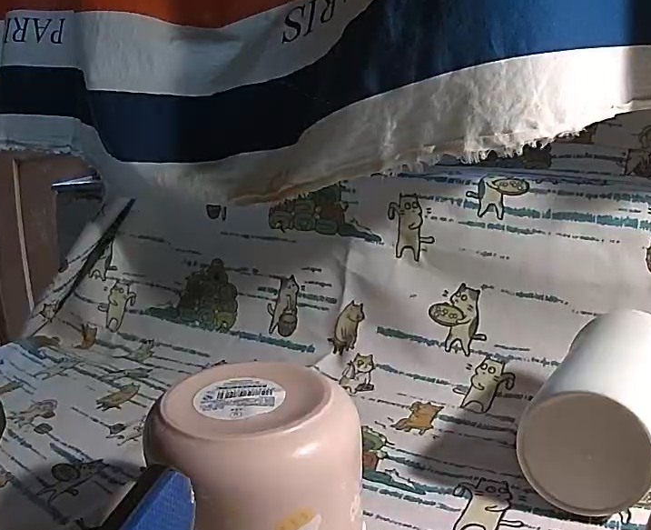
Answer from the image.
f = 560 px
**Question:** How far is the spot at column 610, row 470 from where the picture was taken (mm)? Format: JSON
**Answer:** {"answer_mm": 223}

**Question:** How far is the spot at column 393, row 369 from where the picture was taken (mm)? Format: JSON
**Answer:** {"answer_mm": 418}

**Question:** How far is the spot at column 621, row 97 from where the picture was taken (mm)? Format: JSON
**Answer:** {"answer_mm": 299}

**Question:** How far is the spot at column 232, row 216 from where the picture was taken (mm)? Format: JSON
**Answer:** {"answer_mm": 517}

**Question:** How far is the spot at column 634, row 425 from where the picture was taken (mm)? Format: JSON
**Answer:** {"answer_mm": 212}

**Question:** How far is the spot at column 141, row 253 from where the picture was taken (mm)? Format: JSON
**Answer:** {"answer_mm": 564}

